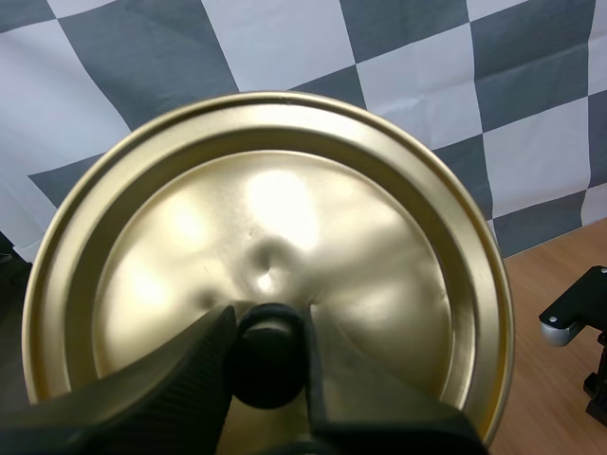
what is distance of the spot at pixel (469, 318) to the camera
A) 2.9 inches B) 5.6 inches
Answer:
B
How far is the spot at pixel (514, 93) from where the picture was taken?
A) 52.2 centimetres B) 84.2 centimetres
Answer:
A
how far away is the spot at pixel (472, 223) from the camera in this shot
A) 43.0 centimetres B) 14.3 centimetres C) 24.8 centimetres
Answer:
B
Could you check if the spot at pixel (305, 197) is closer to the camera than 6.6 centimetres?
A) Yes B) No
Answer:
B
